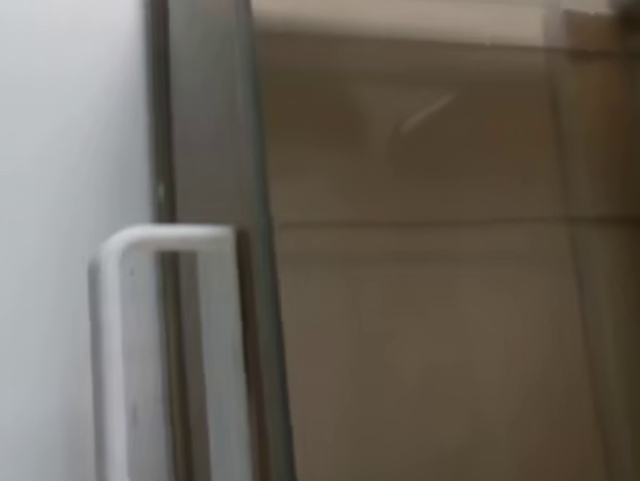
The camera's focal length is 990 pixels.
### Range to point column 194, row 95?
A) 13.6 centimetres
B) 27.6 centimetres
B)

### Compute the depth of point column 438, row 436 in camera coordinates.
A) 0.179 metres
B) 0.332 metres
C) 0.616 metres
B)

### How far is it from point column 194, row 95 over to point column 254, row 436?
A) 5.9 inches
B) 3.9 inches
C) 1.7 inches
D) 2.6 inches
B)

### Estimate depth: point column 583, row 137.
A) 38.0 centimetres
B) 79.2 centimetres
A)

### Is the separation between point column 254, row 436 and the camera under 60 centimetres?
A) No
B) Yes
B)

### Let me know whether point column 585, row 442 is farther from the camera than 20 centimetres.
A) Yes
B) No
A)

